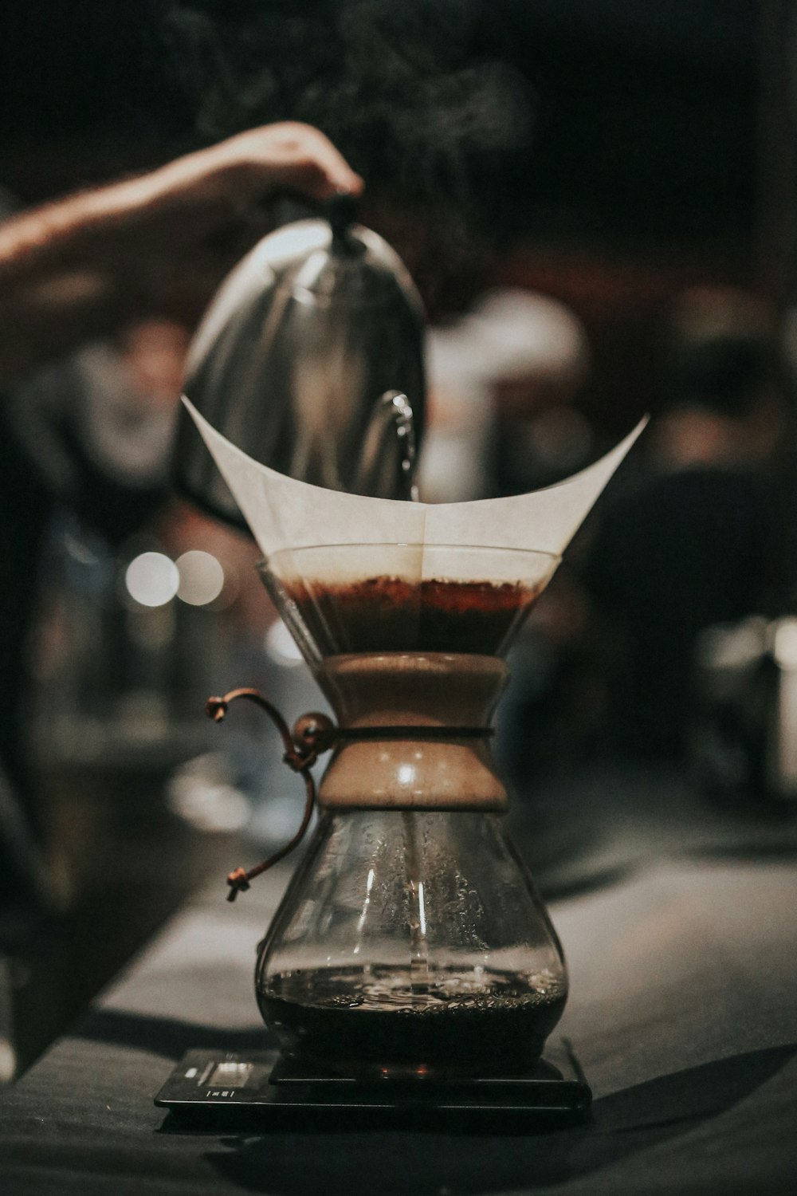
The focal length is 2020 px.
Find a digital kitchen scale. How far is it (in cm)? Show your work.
Location: (374, 1097)
Endpoints: (159, 1093), (589, 1097)
Size in pixels = √((589 - 159)² + (1097 - 1093)²) = 430 px
True size ≈ 16.6 cm
Distance from the camera = focal length × true size / size in pixels = 2020 × 16.6 / 430 = 78.0 cm
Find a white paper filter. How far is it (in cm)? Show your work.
Location: (394, 518)
Endpoints: (237, 500), (584, 514)
Size in pixels = √((584 - 237)² + (514 - 500)²) = 347 px
True size ≈ 14.4 cm
Distance from the camera = focal length × true size / size in pixels = 2020 × 14.4 / 347 = 83.8 cm
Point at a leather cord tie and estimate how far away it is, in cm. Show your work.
Location: (308, 753)
Endpoints: (227, 877), (492, 729)
Size in pixels = √((492 - 227)² + (877 - 729)²) = 304 px
True size ≈ 13.0 cm
Distance from the camera = focal length × true size / size in pixels = 2020 × 13.0 / 304 = 86.4 cm
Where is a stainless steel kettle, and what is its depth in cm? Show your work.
Location: (311, 363)
Endpoints: (241, 524), (351, 198)
Size in pixels = √((351 - 241)² + (524 - 198)²) = 344 px
True size ≈ 17.8 cm
Distance from the camera = focal length × true size / size in pixels = 2020 × 17.8 / 344 = 104.5 cm
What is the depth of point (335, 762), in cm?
85.3
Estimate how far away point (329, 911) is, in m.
0.822
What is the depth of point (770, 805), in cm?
154.9
